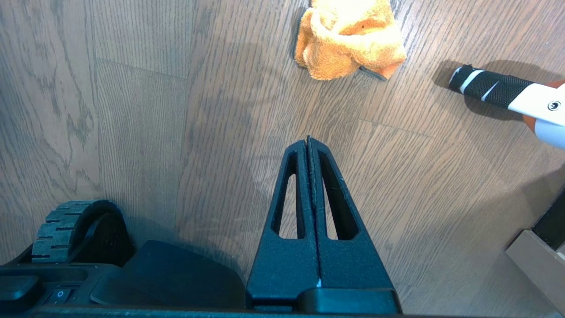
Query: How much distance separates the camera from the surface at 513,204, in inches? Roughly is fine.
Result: 19
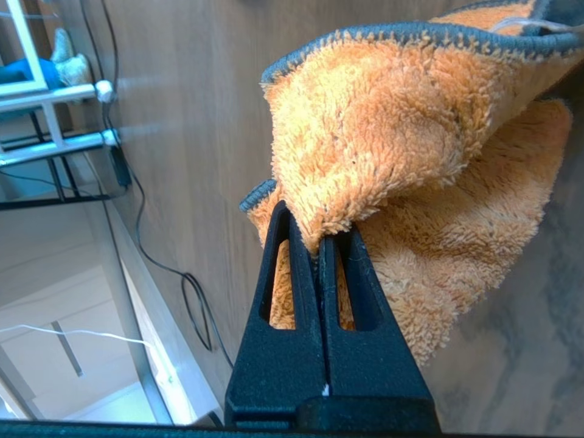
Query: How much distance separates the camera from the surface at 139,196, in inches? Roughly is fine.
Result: 45
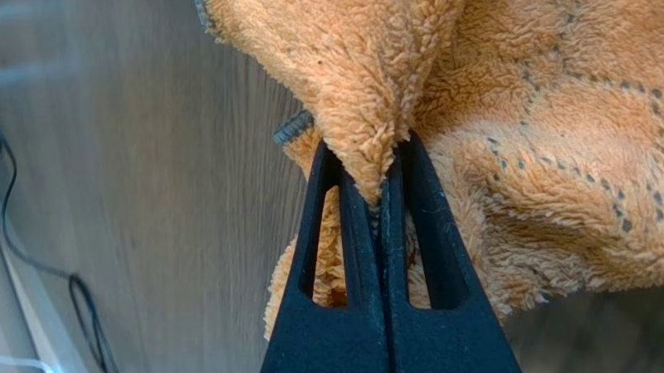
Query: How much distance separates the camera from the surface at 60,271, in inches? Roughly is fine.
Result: 40
